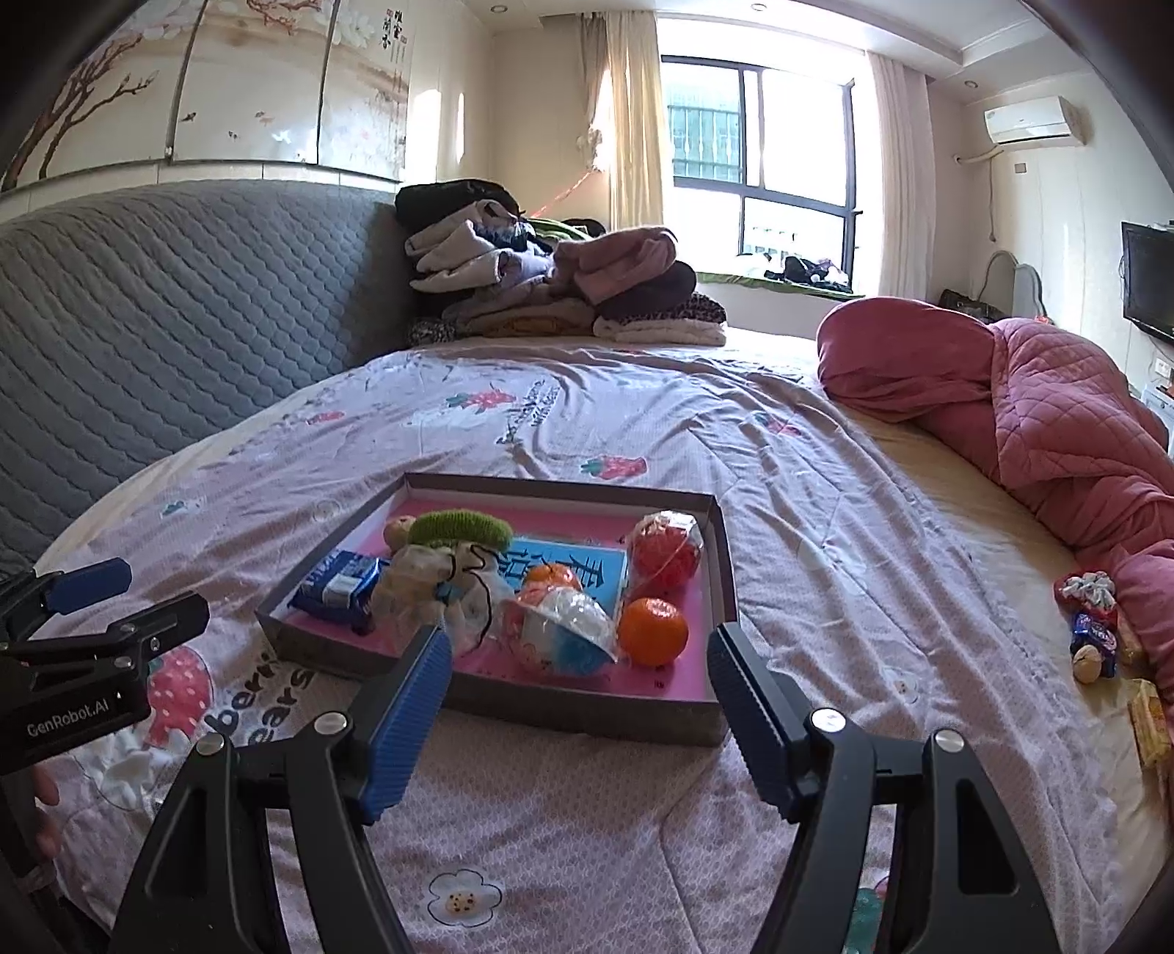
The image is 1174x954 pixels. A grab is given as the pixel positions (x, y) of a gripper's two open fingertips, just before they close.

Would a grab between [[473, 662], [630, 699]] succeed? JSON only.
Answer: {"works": false, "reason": "slips"}

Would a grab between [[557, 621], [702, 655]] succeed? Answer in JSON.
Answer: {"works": false, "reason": "finger_hits_object"}

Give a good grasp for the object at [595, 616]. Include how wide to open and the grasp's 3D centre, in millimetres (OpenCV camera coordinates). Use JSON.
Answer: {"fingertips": [[488, 650], [628, 640]], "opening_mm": 78, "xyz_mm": [-13, 73, 241]}

